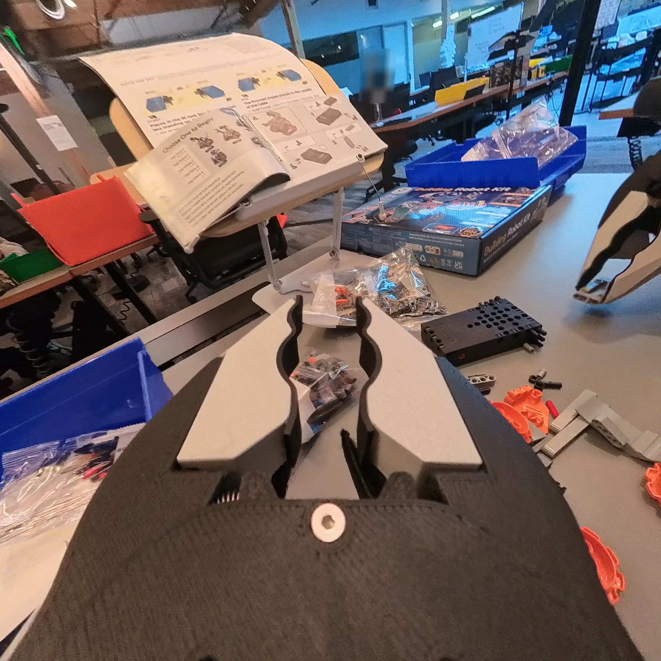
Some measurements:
Q1. From where the camera is, is the grey table near x=590, y=343 the more distant one compared to the dark blue kit box near x=447, y=221? Return JSON.
A1. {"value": false}

Q2. What's the as-the-crow-flies distance from the grey table near x=590, y=343 to the dark blue kit box near x=447, y=221? Use inches. Return JSON.
A2. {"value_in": 10.3}

Q3. Depth-wise, the surface at x=141, y=181 or the surface at x=404, y=393: which comes first? Return JSON.
A3. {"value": "surface at x=404, y=393"}

Q4. How far does the camera sit from the surface at x=350, y=422? Use inches. Return JSON.
A4. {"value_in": 10.8}

Q5. How far from the camera would you say the surface at x=530, y=38 is? Use inches. Return JSON.
A5. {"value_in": 88.4}

Q6. I need to know: is the surface at x=62, y=419 nearer the camera than the surface at x=493, y=425 is? Return JSON.
A6. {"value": false}

Q7. What's the range from the camera to the surface at x=136, y=140? Use inches. Return JSON.
A7. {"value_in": 13.7}

